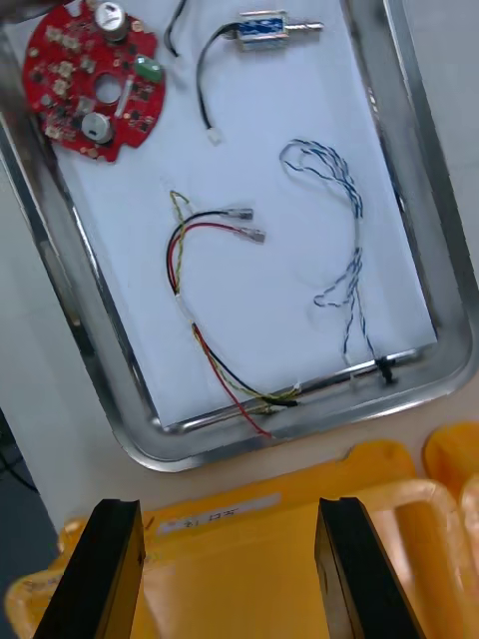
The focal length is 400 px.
Comparing the yellow bin at (259, 530) and pixel (416, 569), the smaller distance from the camera belongs to the yellow bin at (259, 530).
The estimated depth of the tray at (99, 329) from the camera is 27.3 cm.
The depth of the board at (95, 85) is 25.8 cm.
